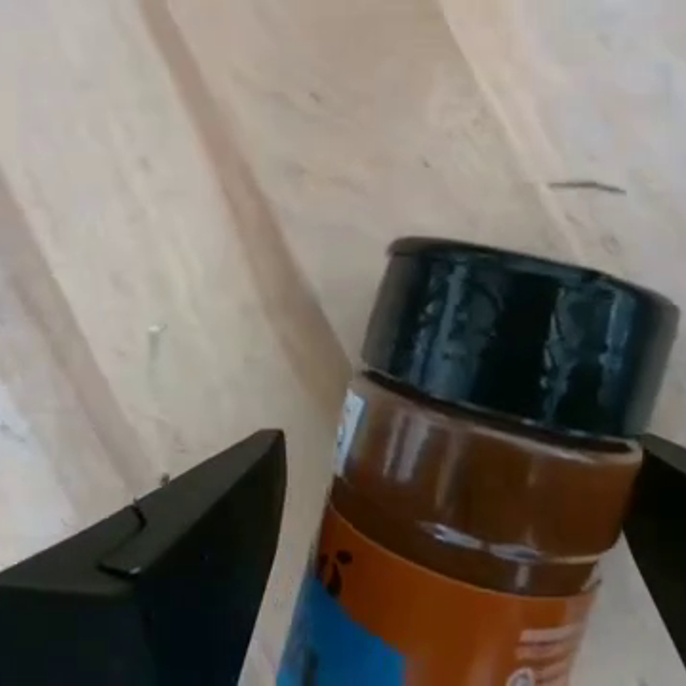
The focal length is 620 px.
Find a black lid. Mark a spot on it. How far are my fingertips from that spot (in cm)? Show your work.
Where the fingertips would meet: at (446, 450), depth ≈ 10.9 cm
Black lid: at (521, 336), depth ≈ 7.6 cm
Ahead = object depth - fingertip depth = 7.6 - 10.9 = -3.3 cm
Right of the fingertips ≈ 0.6 cm
Down from the fingertips ≈ -2.0 cm
Distance = sqrt(ahead^2 + right^2 + down^2) = sqrt((-3.3)^2 + 0.6^2 + (-2.0)^2) = 3.9 cm
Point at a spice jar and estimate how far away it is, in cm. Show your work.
Pixel: (500, 401)
Edges: (336, 451), (620, 525)
Apparent size = sqrt((620 - 336)^2 + (525 - 451)^2) = 293 px
Actual size ≈ 3.9 cm
Distance from the camera = focal length * actual size / apparent size = 620 * 3.9 / 293 = 8.3 cm
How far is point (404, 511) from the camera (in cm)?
7.6
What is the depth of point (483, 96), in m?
0.11
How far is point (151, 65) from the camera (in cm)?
11.7
